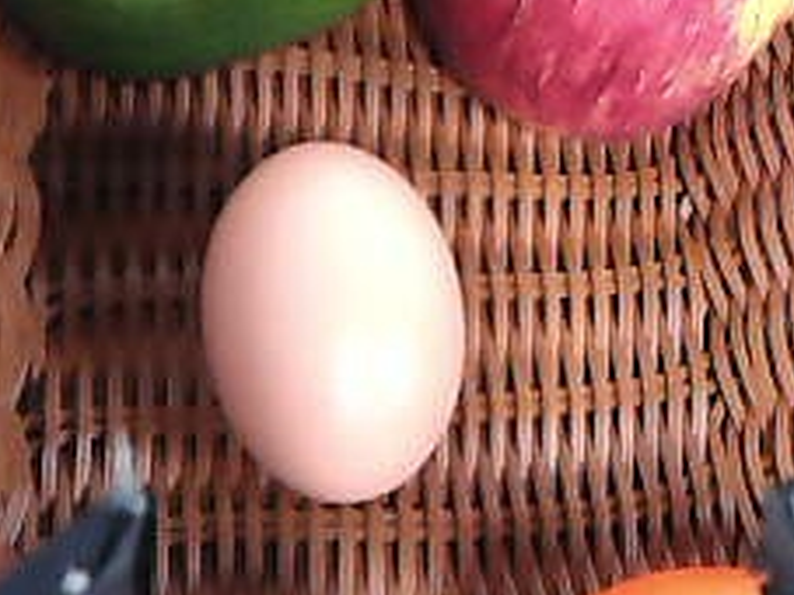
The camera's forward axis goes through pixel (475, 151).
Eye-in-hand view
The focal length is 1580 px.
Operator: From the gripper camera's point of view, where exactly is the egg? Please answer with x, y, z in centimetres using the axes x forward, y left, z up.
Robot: 25.3, 2.3, -2.1
